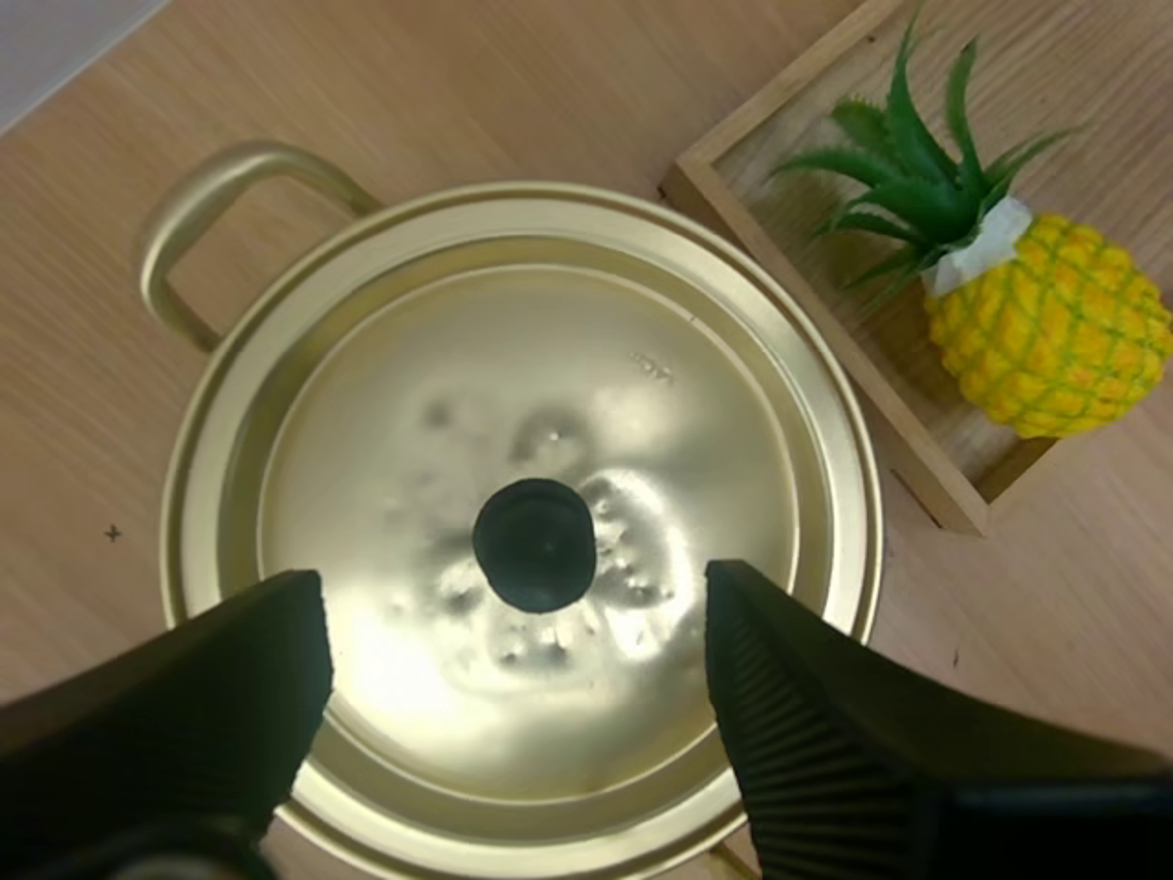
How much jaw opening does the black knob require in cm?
around 2.5 cm
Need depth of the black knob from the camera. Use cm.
around 14.5 cm
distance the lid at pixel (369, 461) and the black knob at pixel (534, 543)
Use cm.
around 5.3 cm
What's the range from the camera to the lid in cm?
around 17.2 cm
